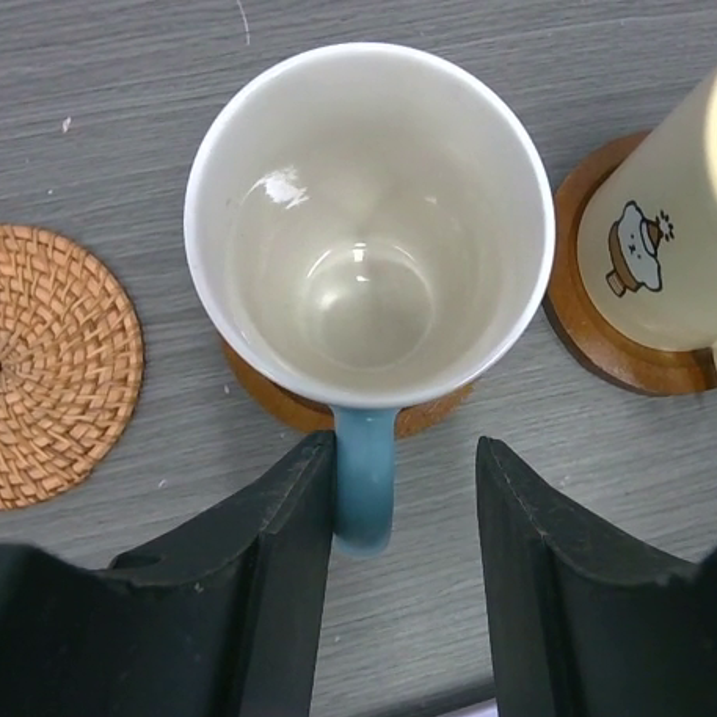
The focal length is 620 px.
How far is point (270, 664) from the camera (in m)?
0.08
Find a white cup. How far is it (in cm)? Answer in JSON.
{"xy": [369, 226], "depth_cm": 20.6}
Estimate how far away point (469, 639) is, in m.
0.24
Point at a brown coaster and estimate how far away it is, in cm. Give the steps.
Pixel: (27, 353)
Edge pixels: (26, 228), (26, 504)
Span in the image = 504 − 228 = 276 px
Physical span ≈ 10.3 cm
Depth = focal length × physical span / span in the image = 620 × 10.3 / 276 = 23.1 cm
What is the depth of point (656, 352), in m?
0.24
